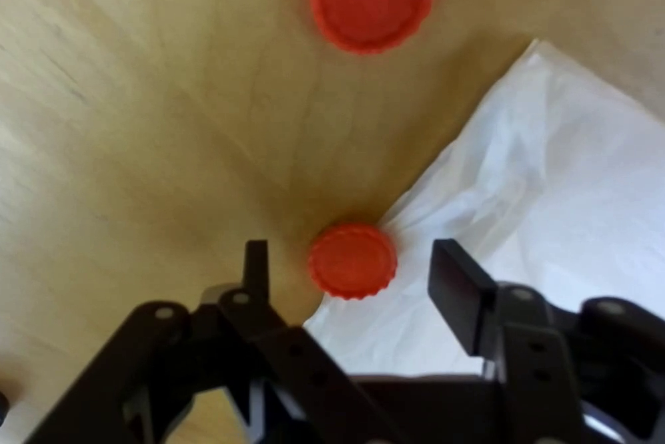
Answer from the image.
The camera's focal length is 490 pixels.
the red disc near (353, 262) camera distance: 17.9 cm
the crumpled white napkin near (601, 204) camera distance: 17.4 cm
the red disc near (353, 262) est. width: 3.3 cm
